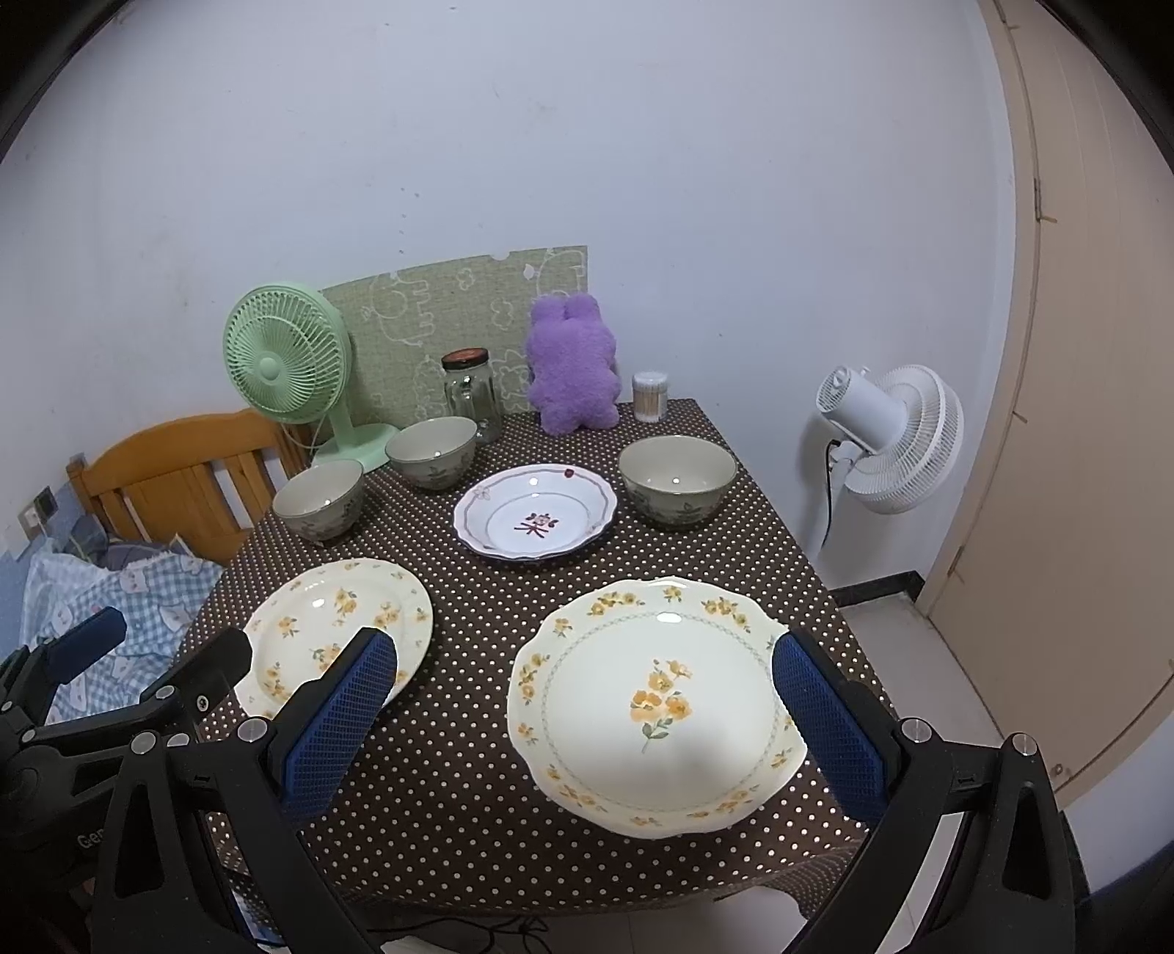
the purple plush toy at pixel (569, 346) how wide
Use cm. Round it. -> 13 centimetres
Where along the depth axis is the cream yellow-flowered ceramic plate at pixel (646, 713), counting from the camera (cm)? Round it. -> 29 centimetres
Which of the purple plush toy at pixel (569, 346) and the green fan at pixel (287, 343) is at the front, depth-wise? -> The green fan
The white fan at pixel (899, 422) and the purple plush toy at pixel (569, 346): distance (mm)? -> 560 millimetres
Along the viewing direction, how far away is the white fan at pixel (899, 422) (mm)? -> 617 millimetres
